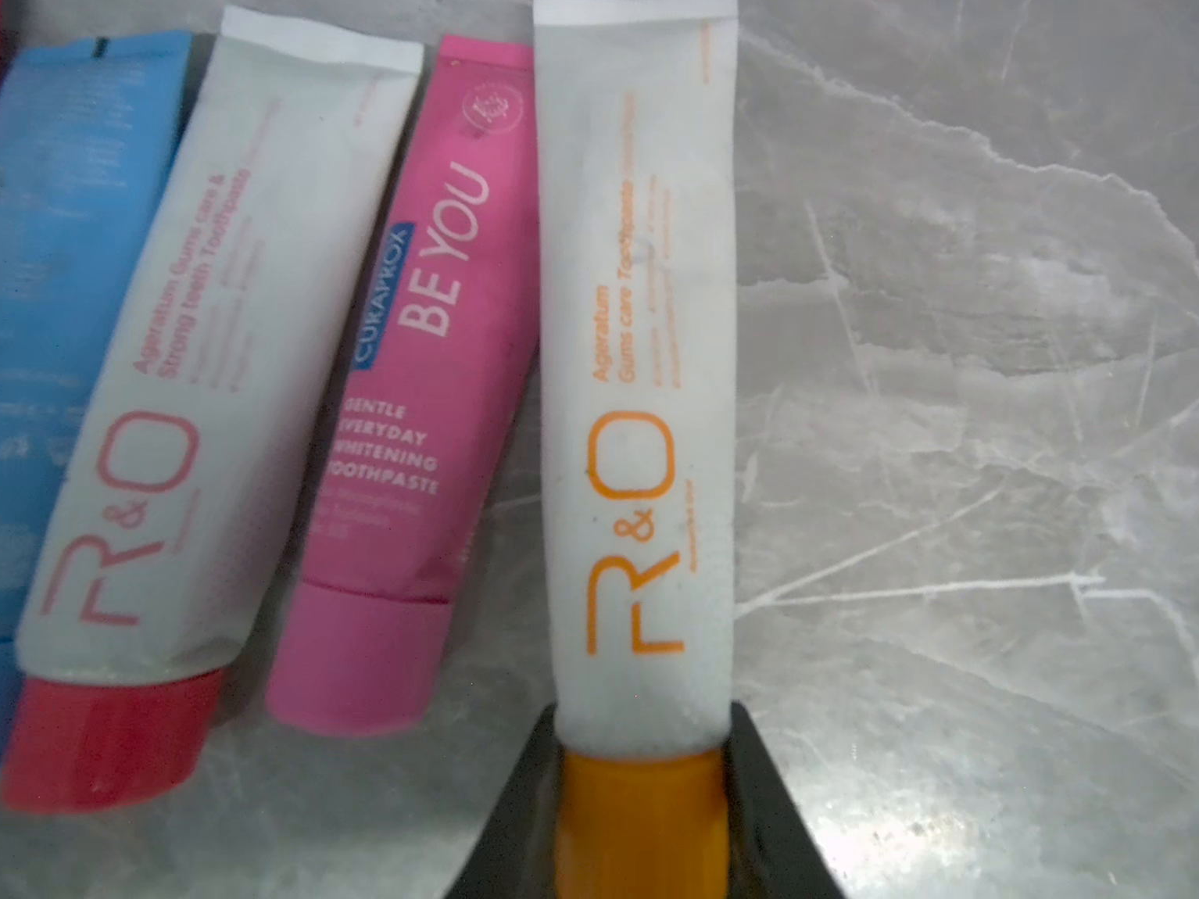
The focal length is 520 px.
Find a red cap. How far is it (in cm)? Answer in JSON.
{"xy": [111, 746], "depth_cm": 8.9}
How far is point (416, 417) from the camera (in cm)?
10.3
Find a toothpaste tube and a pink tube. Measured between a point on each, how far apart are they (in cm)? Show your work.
Toothpaste tube: at (638, 349), depth ≈ 9.4 cm
Pink tube: at (429, 349), depth ≈ 10.6 cm
Gap across the image ≈ 4.3 cm
Depth gap = 10.6 - 9.4 = 1.2 cm
Distance = √(gap across the image² + depth gap²) = √(4.3² + 1.2²) = 4.5 cm
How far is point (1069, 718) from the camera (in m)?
0.13
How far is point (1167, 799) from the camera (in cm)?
12.8
